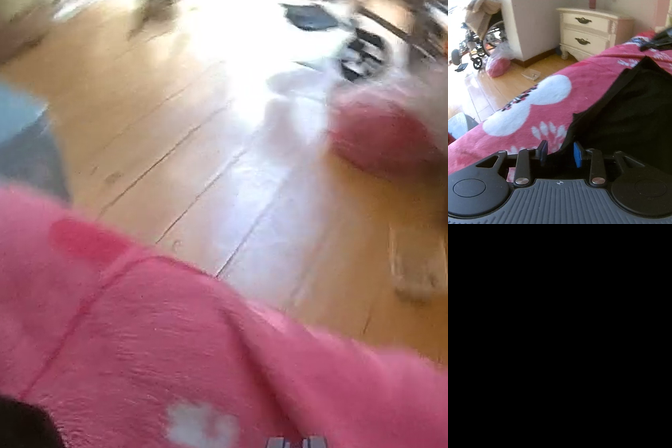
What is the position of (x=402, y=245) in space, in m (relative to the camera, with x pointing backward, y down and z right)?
(-1.089, 0.036, 0.336)

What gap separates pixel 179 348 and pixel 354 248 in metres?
0.887

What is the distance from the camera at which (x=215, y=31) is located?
1.898 meters

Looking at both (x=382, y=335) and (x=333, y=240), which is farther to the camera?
(x=333, y=240)

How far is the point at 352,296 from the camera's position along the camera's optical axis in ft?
3.226

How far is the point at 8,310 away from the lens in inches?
9.67

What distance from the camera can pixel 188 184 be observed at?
119.7cm

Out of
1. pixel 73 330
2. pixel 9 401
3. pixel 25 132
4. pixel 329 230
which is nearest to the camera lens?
pixel 9 401

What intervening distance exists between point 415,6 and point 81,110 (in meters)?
0.872

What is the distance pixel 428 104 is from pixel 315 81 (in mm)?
480

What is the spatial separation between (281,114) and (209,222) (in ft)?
1.601

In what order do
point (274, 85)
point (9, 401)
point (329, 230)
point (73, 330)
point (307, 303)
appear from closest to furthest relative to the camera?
point (9, 401) < point (73, 330) < point (307, 303) < point (329, 230) < point (274, 85)

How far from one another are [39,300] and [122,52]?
5.128ft

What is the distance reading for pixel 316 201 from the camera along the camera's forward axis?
1191 mm

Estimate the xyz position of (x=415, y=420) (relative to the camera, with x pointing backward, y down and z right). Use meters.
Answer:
(-0.221, 0.078, 0.076)

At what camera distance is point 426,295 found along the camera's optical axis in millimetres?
985

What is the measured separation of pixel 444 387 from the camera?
0.245 m

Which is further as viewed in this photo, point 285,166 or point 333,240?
point 285,166

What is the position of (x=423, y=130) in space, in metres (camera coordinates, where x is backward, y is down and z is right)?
(-1.241, -0.213, 0.428)

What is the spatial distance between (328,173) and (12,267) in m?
1.075

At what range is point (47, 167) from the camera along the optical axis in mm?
869

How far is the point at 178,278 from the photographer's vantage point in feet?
0.912

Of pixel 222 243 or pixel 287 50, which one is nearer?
pixel 222 243
